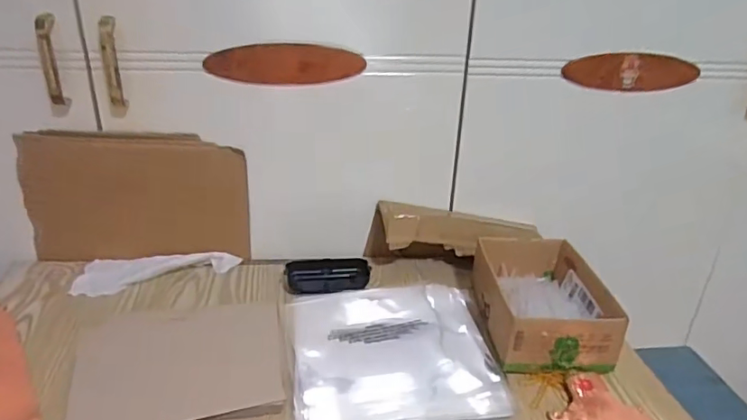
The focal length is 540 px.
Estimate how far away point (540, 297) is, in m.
0.604
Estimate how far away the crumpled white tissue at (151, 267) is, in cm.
70.4
